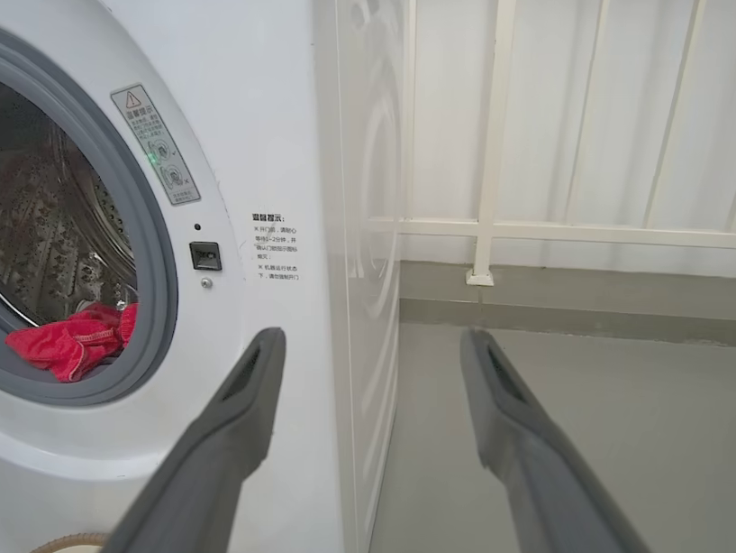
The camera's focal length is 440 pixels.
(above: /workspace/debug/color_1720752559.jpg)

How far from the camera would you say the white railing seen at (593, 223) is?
111 centimeters
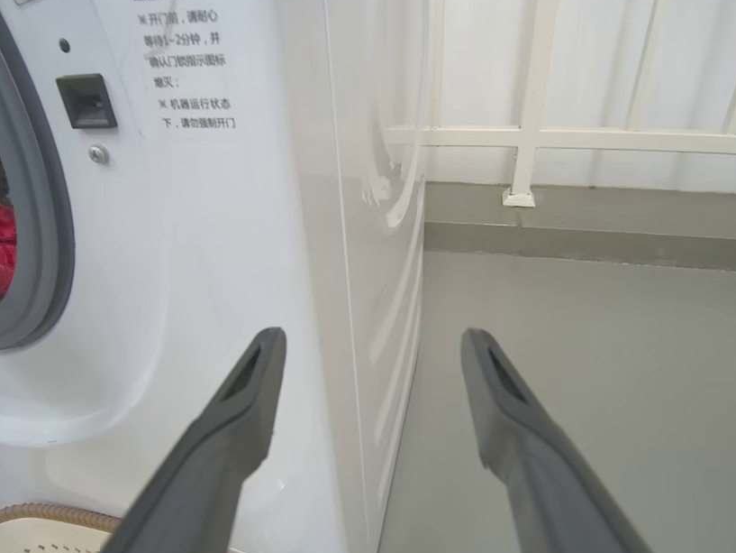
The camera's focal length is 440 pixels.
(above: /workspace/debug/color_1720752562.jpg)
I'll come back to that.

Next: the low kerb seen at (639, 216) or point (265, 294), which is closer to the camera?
Point (265, 294)
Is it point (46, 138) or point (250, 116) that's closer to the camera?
Point (250, 116)
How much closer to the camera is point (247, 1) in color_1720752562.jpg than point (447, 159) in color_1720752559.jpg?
96 centimeters
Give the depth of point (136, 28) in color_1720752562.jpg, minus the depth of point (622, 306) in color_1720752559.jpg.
-92 centimeters
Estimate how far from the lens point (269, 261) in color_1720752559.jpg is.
29 centimeters
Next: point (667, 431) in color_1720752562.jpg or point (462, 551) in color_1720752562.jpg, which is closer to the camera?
Point (462, 551) in color_1720752562.jpg
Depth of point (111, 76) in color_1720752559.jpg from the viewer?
28 centimeters
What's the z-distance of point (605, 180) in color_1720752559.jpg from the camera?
109 centimeters
